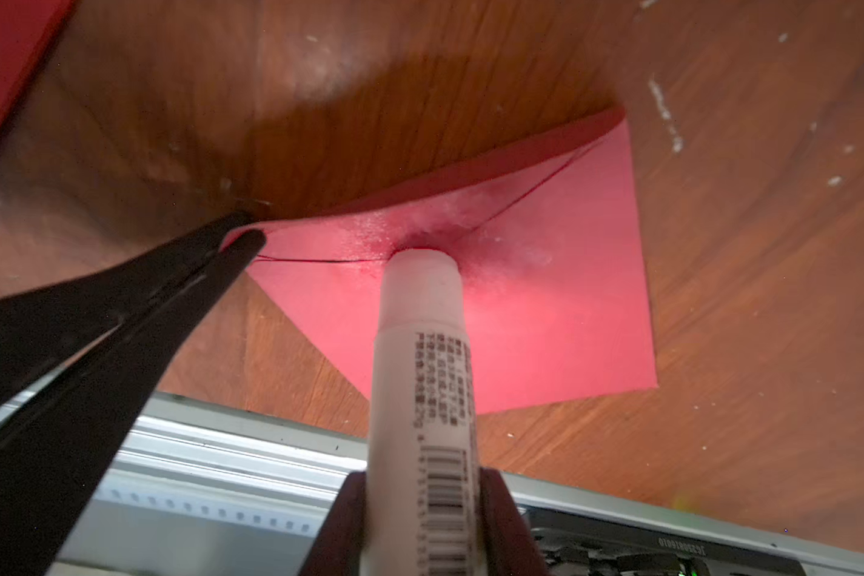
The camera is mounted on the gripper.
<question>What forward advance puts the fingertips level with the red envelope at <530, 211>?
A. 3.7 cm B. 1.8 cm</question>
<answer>A</answer>
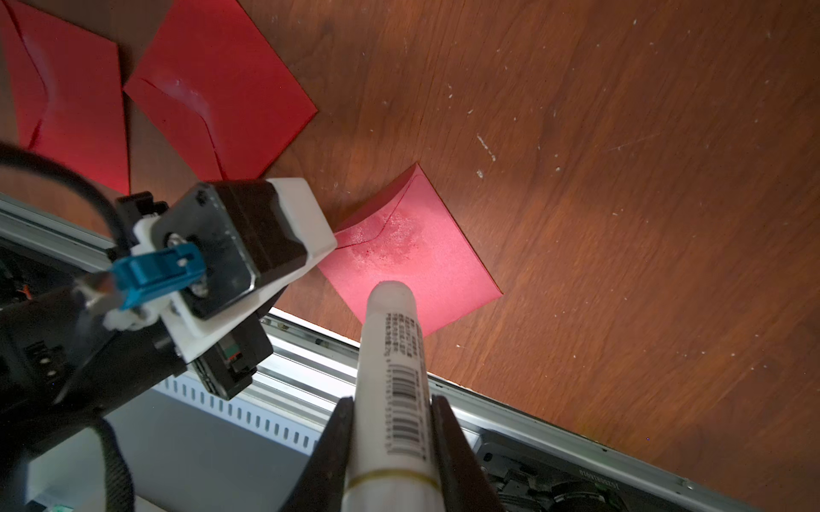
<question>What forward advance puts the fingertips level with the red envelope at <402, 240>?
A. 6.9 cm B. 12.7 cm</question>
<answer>B</answer>
